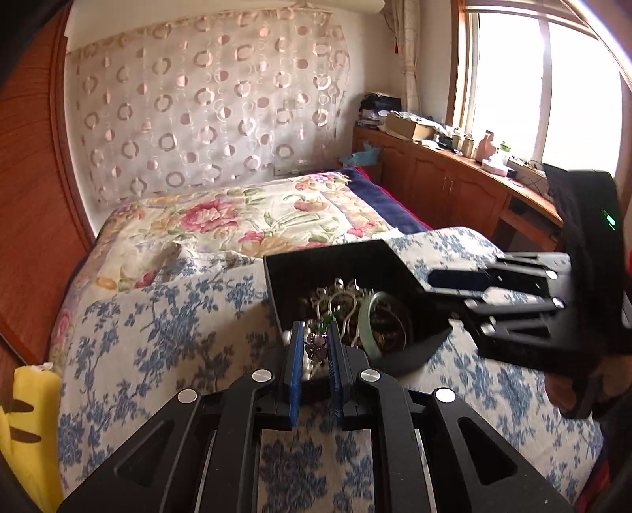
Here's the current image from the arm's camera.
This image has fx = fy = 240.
From the viewpoint of this photo, the point at (x=428, y=254) is 33.4 centimetres away.
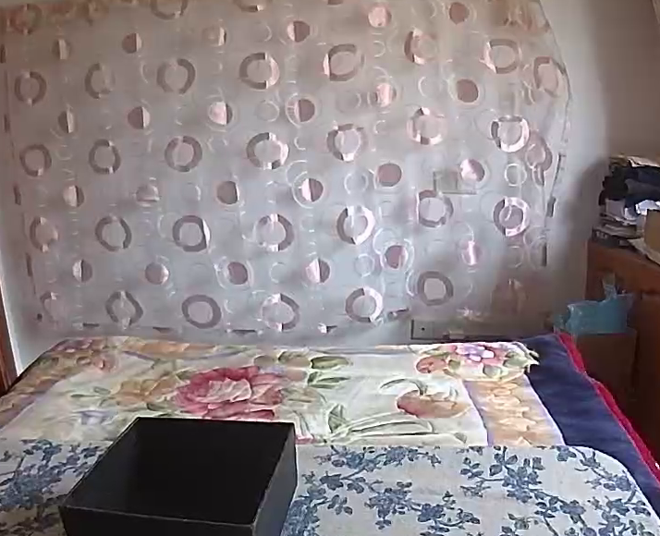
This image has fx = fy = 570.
From the viewpoint of this photo, the point at (x=504, y=306) is 224.3 centimetres away.
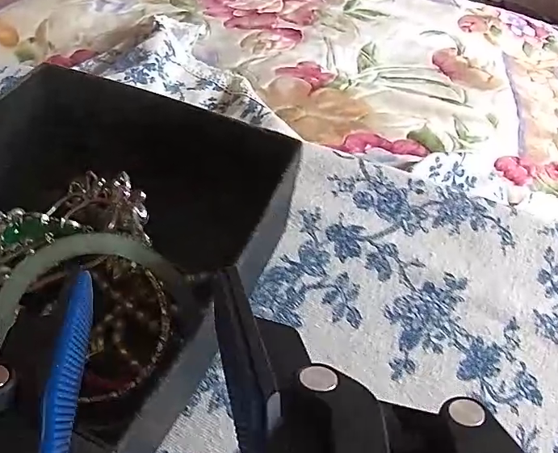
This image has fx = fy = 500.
From the viewpoint of this photo, the point at (x=227, y=170) is 19.6 centimetres away.
